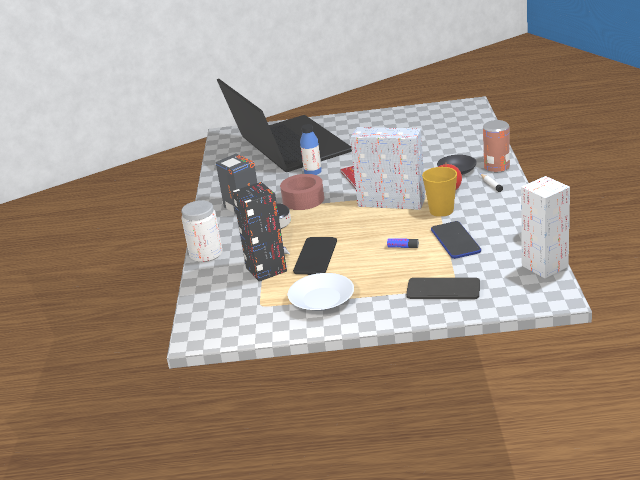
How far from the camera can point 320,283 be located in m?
2.079

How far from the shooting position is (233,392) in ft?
10.227

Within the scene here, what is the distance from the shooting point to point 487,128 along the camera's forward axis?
2.410m

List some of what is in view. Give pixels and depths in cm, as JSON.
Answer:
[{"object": "box", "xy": [388, 167], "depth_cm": 230.1}]

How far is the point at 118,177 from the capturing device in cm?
466.7

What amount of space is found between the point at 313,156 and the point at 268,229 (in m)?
0.505

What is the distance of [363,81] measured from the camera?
17.538 ft

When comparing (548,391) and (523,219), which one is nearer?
(523,219)

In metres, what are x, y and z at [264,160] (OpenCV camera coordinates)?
(-0.156, -0.224, 2.685)

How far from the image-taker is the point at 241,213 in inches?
81.92

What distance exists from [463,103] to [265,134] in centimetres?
66.9

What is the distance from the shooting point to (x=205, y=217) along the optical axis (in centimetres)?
217.9

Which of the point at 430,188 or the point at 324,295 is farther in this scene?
the point at 430,188

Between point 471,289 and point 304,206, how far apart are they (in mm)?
569

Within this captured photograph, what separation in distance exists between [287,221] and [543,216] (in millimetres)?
660

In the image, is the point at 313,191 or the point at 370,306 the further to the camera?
the point at 313,191

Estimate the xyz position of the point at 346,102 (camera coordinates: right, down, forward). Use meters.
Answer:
(0.144, -0.745, 5.172)

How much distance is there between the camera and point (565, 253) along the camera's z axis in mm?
2020
